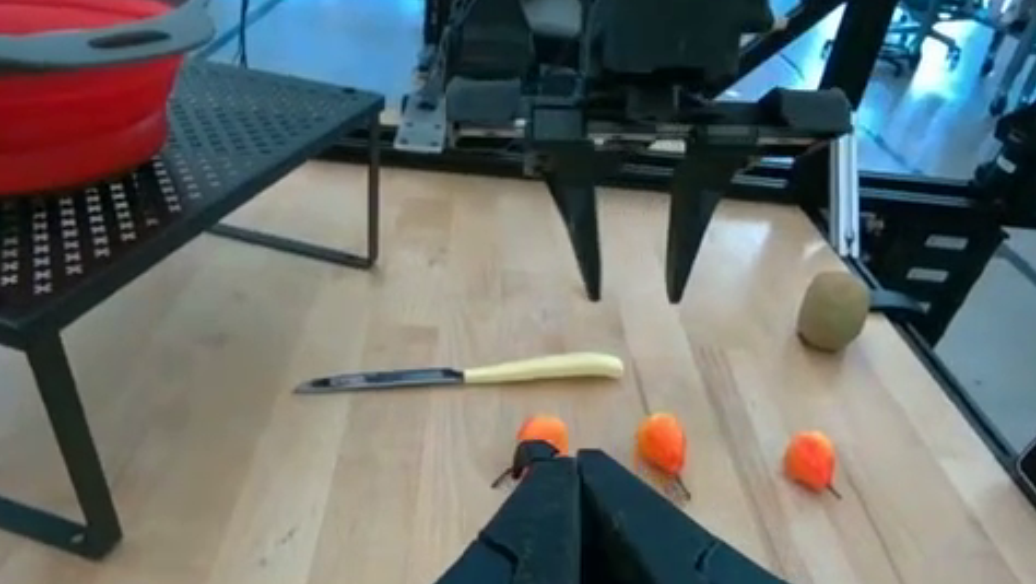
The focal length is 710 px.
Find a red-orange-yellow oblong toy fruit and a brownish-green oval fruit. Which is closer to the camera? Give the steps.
Red-orange-yellow oblong toy fruit: at (661, 442), depth ≈ 41.5 cm
Brownish-green oval fruit: at (836, 302), depth ≈ 53.1 cm
Depths: 41.5 < 53.1
Closer: red-orange-yellow oblong toy fruit
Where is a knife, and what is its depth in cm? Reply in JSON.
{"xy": [582, 364], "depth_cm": 48.2}
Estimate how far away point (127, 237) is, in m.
0.311
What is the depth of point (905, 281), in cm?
82.9
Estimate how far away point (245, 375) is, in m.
0.455
